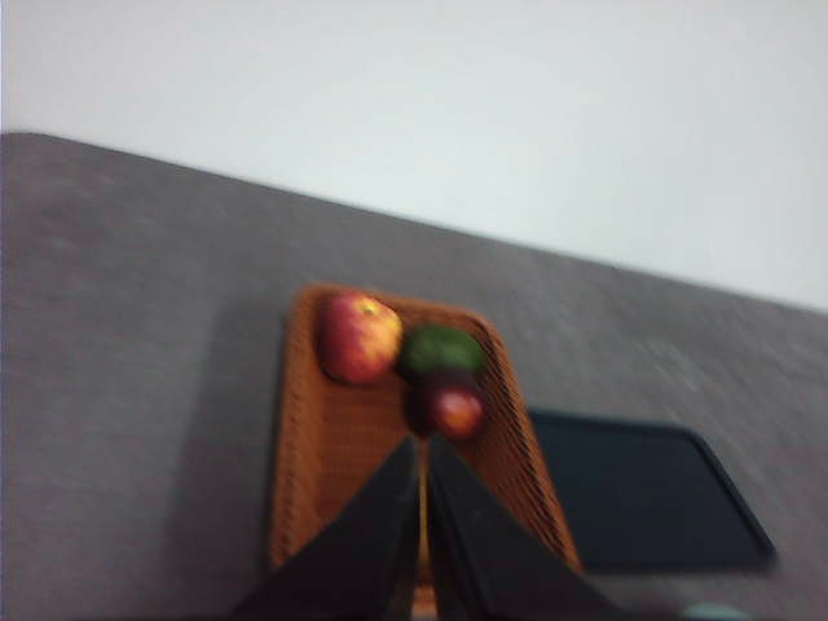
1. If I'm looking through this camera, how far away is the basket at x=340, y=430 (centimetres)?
46.9 cm
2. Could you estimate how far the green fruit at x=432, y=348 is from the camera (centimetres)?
51.4 cm
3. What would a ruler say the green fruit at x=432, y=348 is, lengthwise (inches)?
2.8 in
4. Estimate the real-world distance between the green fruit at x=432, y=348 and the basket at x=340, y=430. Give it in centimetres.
10.7 cm
